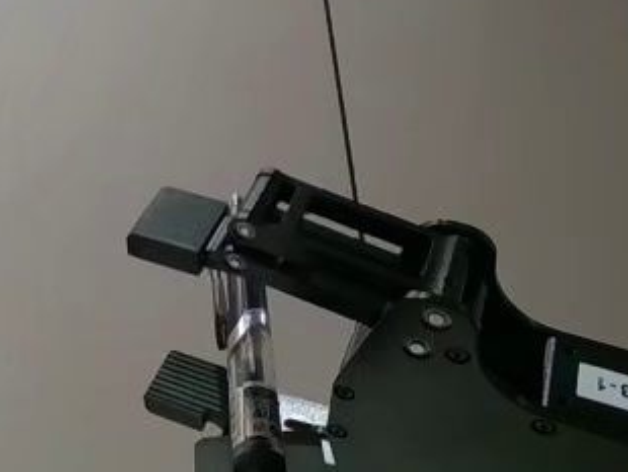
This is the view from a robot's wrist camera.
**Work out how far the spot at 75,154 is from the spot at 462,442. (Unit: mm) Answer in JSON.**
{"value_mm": 279}

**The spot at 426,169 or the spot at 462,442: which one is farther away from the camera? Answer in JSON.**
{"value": "spot at 426,169"}

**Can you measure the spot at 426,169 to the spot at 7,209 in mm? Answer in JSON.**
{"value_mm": 309}

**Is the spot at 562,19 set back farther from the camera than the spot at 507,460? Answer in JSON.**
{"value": true}

